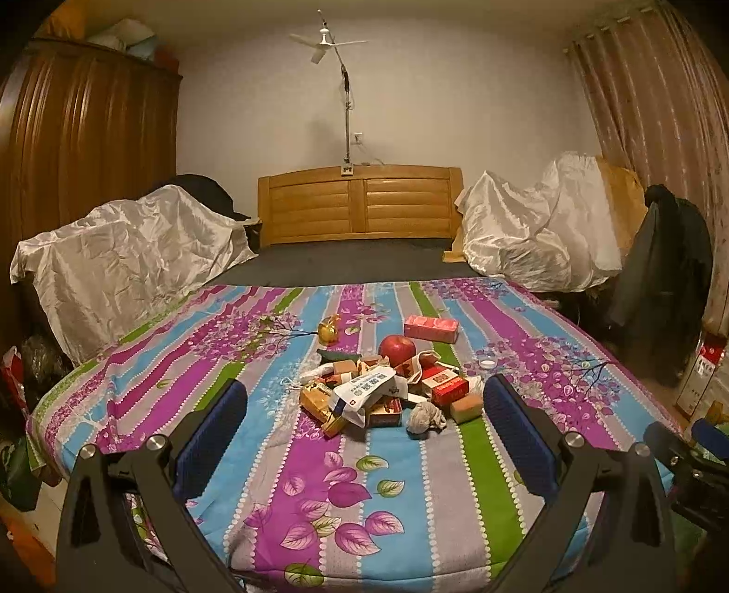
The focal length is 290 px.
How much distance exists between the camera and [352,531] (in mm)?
234

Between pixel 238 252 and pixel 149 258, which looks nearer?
pixel 149 258

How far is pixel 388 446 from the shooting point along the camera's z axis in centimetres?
37.4

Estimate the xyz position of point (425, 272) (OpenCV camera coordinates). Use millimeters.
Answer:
(277, -110, 1276)

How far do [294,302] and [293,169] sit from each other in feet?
4.679

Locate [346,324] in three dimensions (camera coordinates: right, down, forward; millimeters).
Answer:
(-51, 77, 797)

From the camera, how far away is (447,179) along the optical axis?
6.225ft

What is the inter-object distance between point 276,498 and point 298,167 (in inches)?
83.02

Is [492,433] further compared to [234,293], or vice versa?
[234,293]

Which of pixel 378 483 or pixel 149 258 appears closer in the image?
pixel 378 483

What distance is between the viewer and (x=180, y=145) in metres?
1.871

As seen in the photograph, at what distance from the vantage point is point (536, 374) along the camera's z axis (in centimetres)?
49.2

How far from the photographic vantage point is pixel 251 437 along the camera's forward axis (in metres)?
0.383

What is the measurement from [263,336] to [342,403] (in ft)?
1.406

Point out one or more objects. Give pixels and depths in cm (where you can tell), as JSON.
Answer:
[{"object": "pink box", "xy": [431, 329], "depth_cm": 68.4}, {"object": "red apple", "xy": [397, 349], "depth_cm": 56.3}, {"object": "crumpled tissue", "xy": [424, 417], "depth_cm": 38.2}, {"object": "wardrobe", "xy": [80, 162]}, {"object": "striped bedspread", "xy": [410, 482], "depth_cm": 30.4}, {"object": "wooden headboard", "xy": [358, 204], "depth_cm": 197.3}]

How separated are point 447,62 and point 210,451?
2530mm

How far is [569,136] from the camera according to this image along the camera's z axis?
1627 millimetres

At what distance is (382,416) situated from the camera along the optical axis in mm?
405
